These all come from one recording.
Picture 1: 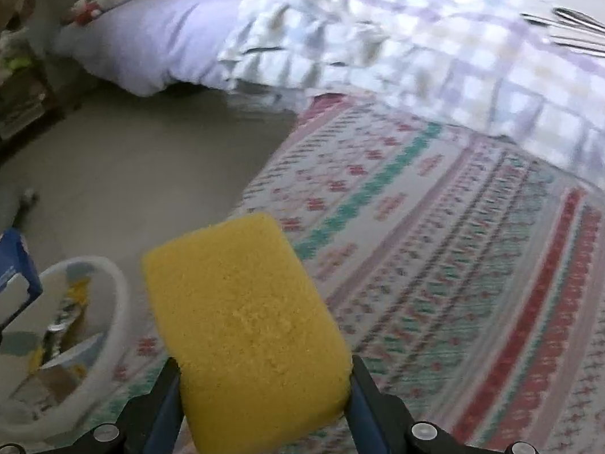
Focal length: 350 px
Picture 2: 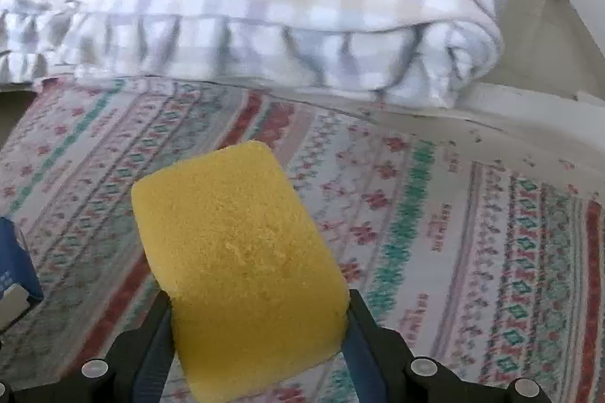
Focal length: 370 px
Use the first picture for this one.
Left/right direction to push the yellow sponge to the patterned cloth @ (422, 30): right.
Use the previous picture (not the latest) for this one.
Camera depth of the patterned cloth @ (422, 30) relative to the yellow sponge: farther.
